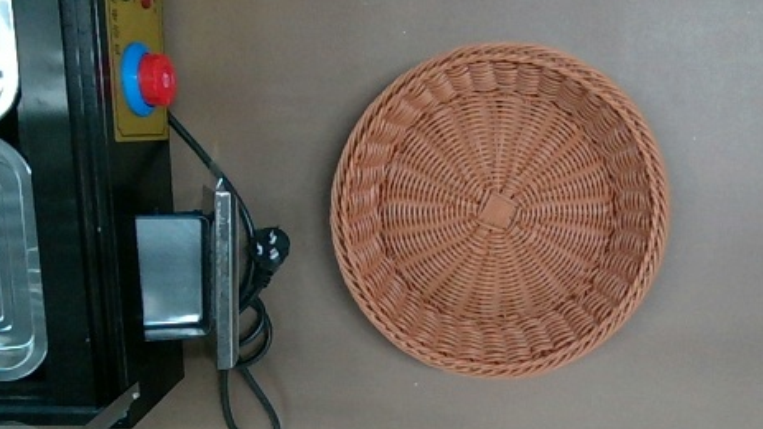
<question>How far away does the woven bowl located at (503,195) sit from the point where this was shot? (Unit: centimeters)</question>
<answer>Measured from the camera, the woven bowl located at (503,195) is 58.5cm away.</answer>
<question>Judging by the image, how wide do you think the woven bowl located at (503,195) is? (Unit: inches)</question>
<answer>The true width of the woven bowl located at (503,195) is 11.3in.</answer>
